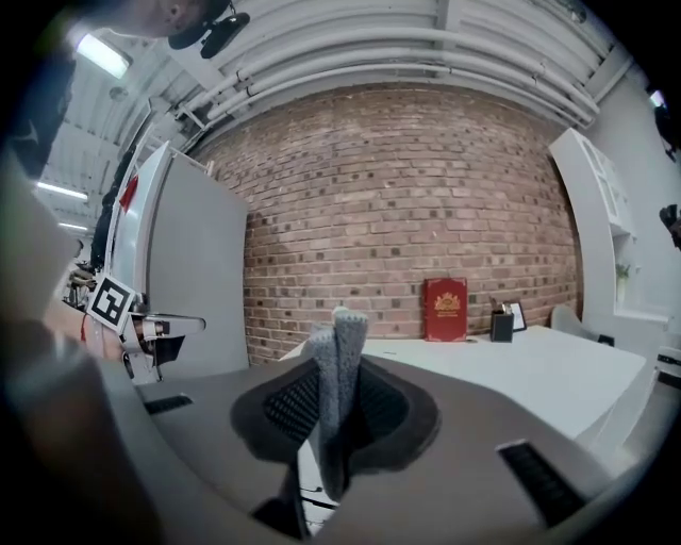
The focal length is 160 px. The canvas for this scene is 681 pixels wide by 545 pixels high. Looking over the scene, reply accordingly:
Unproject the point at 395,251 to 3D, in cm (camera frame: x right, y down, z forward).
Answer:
(24.0, -10.4, 72.3)

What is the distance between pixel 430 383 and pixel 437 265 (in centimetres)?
74.3

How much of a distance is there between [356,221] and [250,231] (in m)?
0.649

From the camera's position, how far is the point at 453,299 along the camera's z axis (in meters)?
0.595

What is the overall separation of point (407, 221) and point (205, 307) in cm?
99.1

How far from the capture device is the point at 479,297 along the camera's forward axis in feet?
2.079

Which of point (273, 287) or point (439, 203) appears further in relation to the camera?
point (273, 287)

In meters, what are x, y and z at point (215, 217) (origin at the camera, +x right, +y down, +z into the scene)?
(-0.596, -0.262, 0.606)

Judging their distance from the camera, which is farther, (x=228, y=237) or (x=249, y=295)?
(x=249, y=295)

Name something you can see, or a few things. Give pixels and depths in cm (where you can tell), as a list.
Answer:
- black holder [500,324]
- cloth [338,345]: 8.6 cm
- red book [445,311]: 60.7 cm

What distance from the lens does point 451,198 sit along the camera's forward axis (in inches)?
26.77

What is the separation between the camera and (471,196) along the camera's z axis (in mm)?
658

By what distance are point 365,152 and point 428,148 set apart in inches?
14.36

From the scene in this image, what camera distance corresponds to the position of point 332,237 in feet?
2.570

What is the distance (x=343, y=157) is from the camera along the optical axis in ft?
2.627

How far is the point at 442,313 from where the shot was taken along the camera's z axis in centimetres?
61.2

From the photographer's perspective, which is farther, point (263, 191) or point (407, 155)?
point (263, 191)

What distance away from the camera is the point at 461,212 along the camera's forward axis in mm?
669
